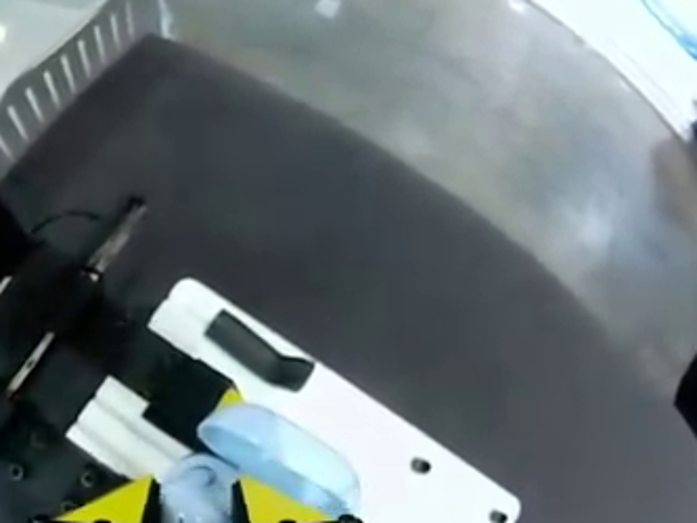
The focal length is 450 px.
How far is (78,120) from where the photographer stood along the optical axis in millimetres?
296

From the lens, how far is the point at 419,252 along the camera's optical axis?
327 mm

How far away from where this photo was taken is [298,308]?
0.28 metres

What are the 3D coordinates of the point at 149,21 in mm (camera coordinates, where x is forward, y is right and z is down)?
(337, -162, -229)

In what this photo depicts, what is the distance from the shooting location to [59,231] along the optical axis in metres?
0.26

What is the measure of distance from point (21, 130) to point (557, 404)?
46.4cm

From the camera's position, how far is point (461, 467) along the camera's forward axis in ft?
0.89

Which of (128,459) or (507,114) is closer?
(128,459)

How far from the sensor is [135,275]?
264 millimetres

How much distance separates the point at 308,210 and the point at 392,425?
15.7cm

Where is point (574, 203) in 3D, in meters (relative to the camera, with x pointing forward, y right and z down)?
(0.662, 0.380, -0.103)

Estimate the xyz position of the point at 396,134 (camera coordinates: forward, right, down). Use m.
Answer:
(0.687, 0.084, -0.199)

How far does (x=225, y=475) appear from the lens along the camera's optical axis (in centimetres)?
10.5

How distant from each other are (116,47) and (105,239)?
283mm

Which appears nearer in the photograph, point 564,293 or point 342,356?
point 342,356

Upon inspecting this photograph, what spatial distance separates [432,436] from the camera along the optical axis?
0.28m

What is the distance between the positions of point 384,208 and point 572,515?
29.0cm

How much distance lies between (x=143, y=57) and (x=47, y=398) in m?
0.30

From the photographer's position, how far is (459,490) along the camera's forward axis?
0.868 feet

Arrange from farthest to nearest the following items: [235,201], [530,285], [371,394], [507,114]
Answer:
1. [507,114]
2. [530,285]
3. [235,201]
4. [371,394]

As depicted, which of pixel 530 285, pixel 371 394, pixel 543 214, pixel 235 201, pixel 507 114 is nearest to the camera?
pixel 371 394

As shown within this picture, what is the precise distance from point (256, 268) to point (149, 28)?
0.851 ft

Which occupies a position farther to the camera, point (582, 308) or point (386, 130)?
point (386, 130)
